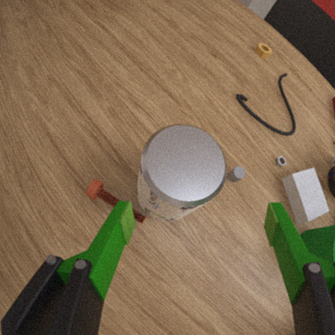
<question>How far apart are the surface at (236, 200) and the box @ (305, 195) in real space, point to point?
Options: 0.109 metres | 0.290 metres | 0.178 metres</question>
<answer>0.109 metres</answer>
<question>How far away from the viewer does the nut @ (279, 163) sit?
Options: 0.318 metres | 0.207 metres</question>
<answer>0.318 metres</answer>
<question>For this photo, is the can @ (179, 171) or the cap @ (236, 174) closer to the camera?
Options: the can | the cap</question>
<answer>the can</answer>
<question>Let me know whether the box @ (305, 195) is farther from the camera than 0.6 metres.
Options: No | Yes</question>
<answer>No</answer>
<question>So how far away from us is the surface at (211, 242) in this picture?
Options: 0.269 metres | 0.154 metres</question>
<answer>0.269 metres</answer>
